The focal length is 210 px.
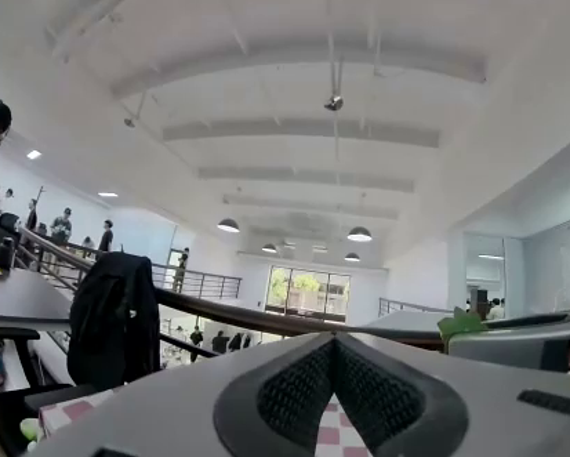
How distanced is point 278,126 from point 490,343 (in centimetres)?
392.4

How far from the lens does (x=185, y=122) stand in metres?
3.854

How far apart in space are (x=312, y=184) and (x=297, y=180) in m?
0.363

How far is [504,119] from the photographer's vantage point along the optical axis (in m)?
1.239

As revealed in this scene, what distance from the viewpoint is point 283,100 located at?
2951 mm

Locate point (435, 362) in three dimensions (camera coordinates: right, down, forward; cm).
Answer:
(5.2, 5.0, 5.4)

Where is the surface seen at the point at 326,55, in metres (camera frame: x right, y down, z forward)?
(0.373, -1.972, 1.955)

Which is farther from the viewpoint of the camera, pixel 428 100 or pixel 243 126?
pixel 243 126

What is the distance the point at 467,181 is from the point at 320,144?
251.0 centimetres

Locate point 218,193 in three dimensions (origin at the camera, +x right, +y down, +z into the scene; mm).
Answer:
(-1878, -965, 5913)

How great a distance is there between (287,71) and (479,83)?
2405 mm

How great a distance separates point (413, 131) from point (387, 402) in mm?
3704

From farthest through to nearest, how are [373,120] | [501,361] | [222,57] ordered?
[373,120] > [222,57] > [501,361]

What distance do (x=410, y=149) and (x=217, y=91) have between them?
3332mm

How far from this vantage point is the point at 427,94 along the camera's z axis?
2030 millimetres

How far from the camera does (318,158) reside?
4063 mm

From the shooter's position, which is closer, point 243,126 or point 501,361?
point 501,361

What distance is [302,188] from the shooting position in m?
4.962

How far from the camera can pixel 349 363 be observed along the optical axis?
0.083 m

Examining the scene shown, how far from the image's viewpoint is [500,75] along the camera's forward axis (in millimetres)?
1166

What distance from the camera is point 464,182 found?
2.104 metres

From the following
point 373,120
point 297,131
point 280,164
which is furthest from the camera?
point 280,164

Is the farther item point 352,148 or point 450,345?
point 352,148
